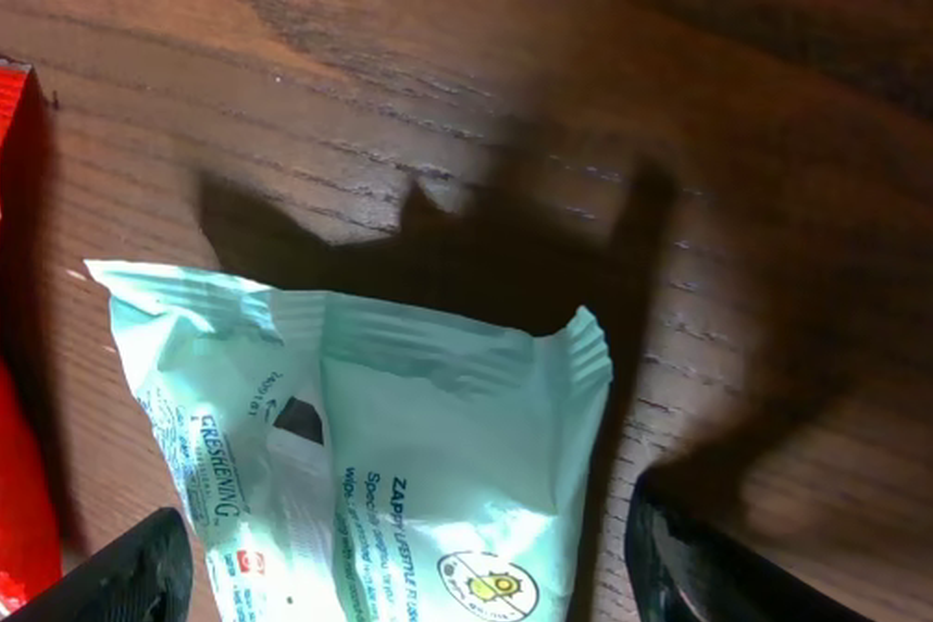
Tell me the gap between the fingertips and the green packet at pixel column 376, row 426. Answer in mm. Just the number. 24
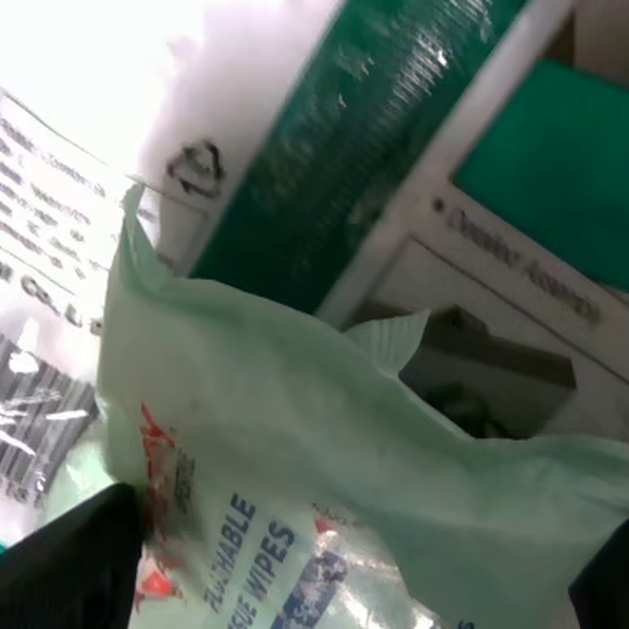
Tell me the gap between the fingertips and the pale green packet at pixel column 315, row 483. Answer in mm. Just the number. 22
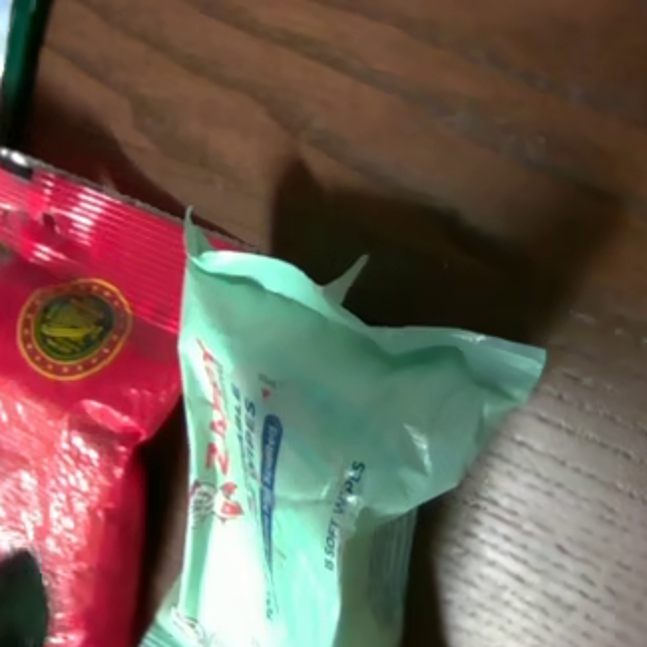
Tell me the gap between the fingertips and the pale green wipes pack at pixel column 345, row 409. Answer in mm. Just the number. 31
